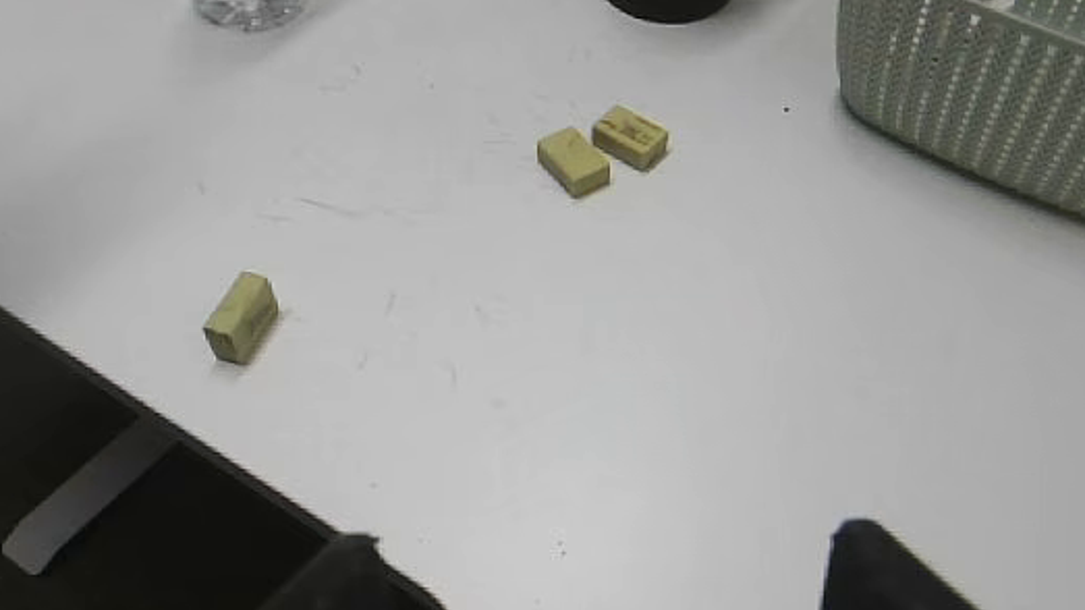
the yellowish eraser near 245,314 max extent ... 4 cm
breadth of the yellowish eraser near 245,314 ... 2 cm
